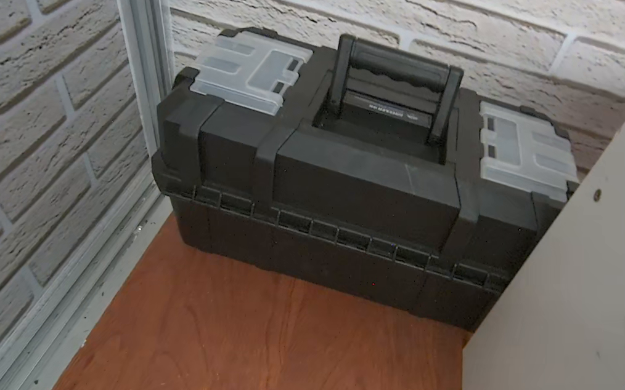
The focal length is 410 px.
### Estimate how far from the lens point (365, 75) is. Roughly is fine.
I'd say 412 mm.

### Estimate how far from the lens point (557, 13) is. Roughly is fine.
I'd say 420 mm.

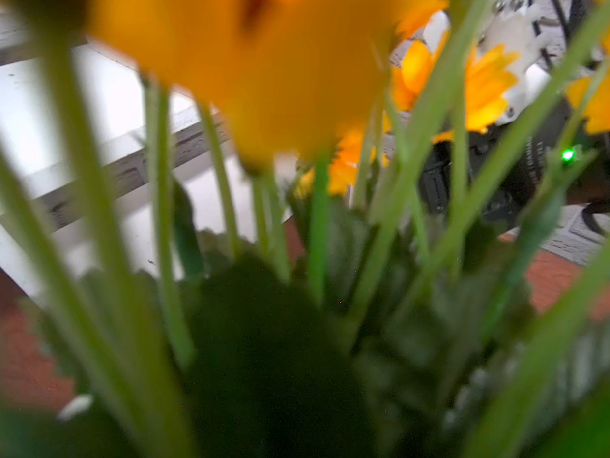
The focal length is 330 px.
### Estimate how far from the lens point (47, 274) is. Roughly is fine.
I'd say 65 mm.

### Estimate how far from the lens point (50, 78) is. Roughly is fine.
I'd say 49 mm.

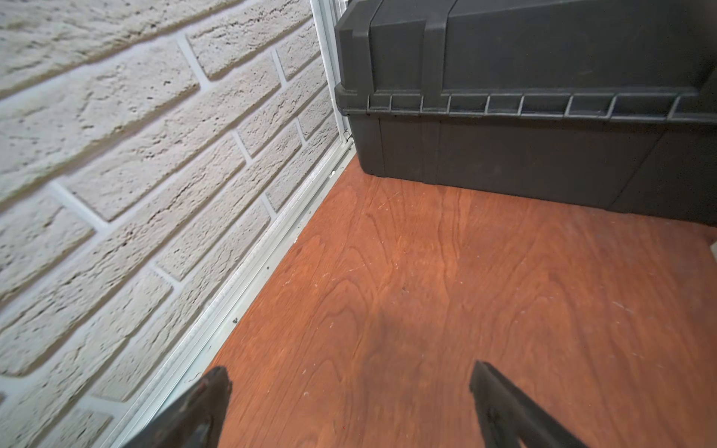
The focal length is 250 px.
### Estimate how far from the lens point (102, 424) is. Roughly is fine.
I'd say 243 mm.

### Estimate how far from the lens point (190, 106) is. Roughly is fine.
I'd say 254 mm.

